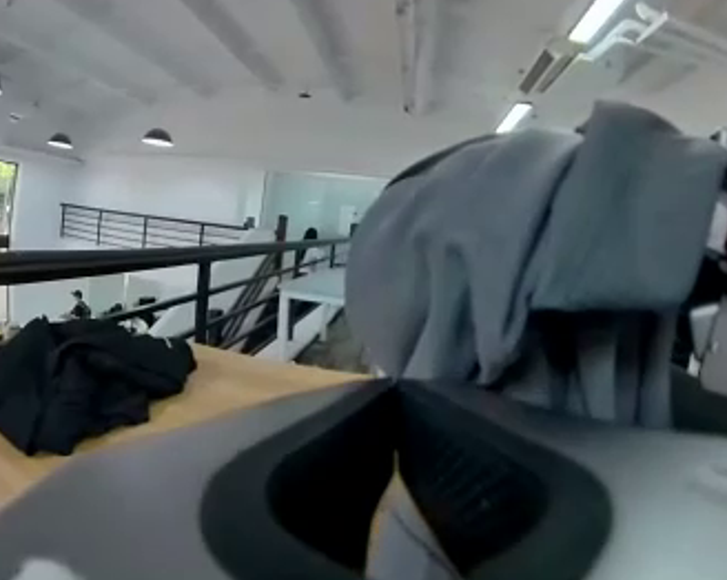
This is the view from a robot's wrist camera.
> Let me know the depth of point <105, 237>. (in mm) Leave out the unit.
6319
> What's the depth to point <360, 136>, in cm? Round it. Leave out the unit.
535
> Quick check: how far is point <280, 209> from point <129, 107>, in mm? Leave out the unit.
4087
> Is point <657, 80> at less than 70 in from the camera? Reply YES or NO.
NO
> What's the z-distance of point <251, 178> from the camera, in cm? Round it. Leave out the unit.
575
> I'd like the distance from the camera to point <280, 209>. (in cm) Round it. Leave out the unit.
593
